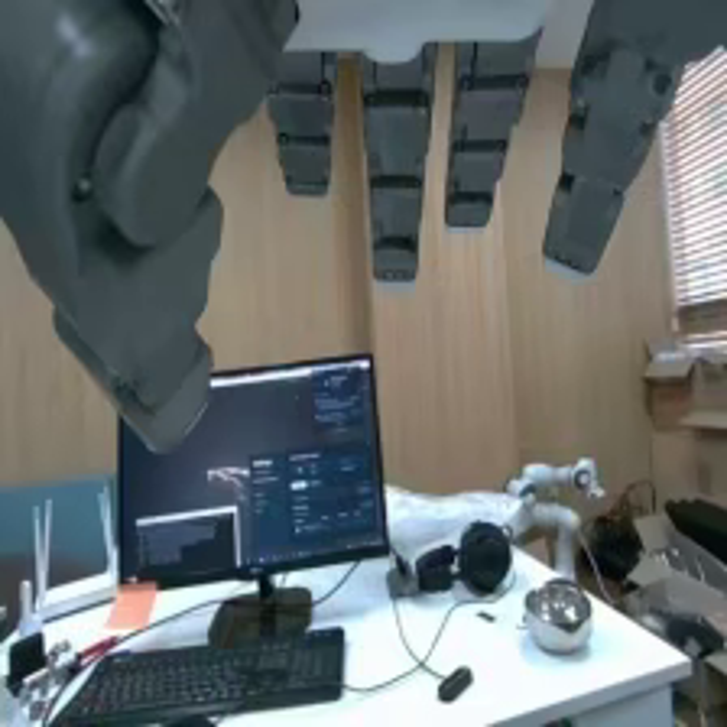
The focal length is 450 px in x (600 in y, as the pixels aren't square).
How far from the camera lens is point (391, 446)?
2.61 meters

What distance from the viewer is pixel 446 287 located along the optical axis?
271.8cm

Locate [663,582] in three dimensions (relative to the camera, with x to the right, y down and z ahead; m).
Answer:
(1.337, 0.754, 1.994)

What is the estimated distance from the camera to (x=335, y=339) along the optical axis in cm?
285.3

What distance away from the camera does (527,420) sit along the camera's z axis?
122.74 inches

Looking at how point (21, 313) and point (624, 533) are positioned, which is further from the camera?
point (624, 533)

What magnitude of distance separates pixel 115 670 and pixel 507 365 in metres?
2.39

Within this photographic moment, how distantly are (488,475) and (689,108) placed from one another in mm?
2440

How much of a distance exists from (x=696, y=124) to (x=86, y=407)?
419.5cm

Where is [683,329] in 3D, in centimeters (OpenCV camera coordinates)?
(228.1, -17.5, 319.2)

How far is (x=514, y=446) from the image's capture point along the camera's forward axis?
271.6 centimetres

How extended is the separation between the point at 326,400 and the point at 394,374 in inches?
65.86

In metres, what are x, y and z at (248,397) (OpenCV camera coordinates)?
(-0.261, 0.059, 0.968)

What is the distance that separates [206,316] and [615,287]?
9.475ft

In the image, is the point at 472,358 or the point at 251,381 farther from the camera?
the point at 472,358

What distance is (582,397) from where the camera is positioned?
3184 millimetres

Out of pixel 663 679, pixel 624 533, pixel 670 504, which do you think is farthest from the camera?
pixel 624 533

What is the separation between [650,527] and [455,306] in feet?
4.71

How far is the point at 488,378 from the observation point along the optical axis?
2.72 m

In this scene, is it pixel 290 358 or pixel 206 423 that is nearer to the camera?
pixel 206 423

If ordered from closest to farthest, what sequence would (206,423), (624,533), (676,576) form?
(206,423) < (676,576) < (624,533)

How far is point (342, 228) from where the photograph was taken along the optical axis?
2.87 m

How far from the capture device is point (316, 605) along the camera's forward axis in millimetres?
971
